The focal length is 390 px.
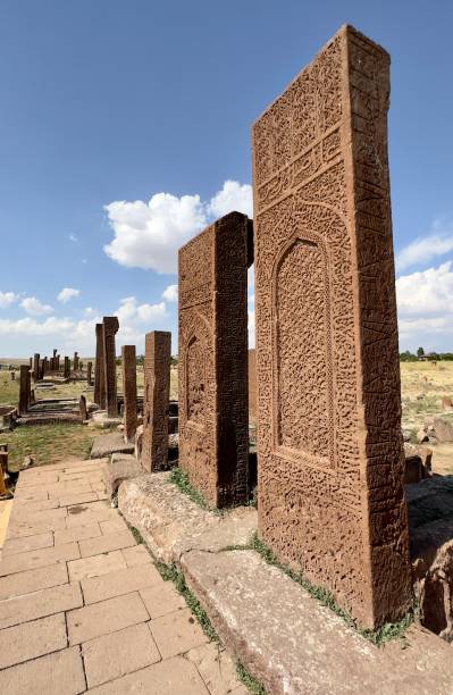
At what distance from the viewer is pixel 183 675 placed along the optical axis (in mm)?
2240

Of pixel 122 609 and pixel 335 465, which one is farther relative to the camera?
pixel 122 609

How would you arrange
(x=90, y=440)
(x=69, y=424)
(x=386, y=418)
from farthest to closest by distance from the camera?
1. (x=69, y=424)
2. (x=90, y=440)
3. (x=386, y=418)

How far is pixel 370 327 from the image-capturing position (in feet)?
7.29

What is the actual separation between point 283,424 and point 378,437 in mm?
838

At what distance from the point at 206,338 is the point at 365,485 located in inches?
96.6

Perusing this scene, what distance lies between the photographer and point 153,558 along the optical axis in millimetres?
3682

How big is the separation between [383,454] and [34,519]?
4.25 metres

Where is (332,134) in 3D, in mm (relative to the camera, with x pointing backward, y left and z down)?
(-2438, -652, -1314)

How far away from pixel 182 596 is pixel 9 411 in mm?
11884

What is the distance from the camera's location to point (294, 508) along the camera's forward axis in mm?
2764

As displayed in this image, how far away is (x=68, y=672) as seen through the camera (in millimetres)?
2289

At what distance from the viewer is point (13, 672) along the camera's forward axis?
7.56ft

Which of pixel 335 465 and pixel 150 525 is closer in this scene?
pixel 335 465

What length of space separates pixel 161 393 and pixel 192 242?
240 centimetres

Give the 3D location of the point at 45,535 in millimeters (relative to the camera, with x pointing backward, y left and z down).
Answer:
(-4246, 1941, 2020)

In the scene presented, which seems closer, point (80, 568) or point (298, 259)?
point (298, 259)

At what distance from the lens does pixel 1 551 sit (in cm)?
396

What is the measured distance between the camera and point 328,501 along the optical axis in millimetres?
2438

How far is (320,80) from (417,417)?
40.6 ft

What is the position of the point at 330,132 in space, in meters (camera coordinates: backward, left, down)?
(-2.44, -0.65, -1.33)

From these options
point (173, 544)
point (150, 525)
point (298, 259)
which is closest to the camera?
point (298, 259)

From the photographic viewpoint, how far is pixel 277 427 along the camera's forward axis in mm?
2955
